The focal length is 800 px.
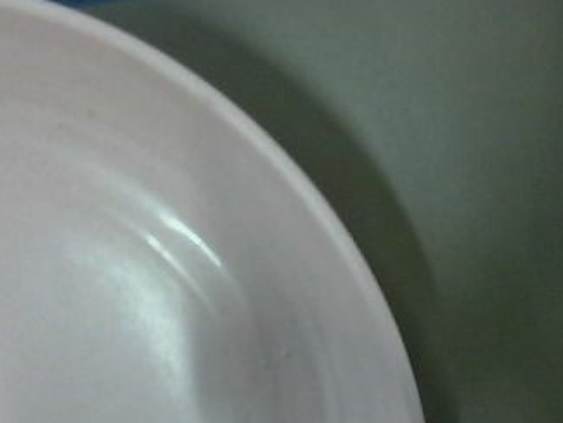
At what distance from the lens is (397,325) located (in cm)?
17.4

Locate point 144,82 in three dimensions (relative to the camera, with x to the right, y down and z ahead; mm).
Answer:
(-27, -25, 160)

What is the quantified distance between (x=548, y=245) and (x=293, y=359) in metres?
0.060

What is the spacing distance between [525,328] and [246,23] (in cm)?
8.7

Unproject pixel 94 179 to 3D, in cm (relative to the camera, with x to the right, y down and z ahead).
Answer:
(-4.1, -0.7, 17.9)

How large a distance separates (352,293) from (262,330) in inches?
0.88

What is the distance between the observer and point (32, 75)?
0.561ft

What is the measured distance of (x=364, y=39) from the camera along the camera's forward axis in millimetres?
165

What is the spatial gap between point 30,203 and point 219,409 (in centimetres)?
6.3

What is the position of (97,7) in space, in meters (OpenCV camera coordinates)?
(-0.039, -0.043, 0.173)

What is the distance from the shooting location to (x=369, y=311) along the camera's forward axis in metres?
0.168

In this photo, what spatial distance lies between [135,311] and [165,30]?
0.204ft

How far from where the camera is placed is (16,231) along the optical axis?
0.602 feet

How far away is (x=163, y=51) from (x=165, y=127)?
0.056 ft

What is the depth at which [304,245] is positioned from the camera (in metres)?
0.171

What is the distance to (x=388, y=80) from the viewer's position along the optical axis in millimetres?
166

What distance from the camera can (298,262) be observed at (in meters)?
0.173

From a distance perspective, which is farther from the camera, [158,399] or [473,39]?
[158,399]

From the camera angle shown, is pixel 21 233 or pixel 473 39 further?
pixel 21 233

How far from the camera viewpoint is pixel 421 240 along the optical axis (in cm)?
17.0
